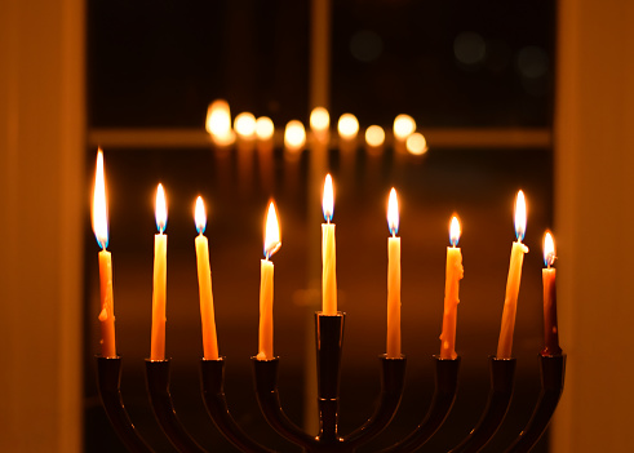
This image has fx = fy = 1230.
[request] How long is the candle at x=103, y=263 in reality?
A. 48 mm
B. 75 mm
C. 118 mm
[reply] C
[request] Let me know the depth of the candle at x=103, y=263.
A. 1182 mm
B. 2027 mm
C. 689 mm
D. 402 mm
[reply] C
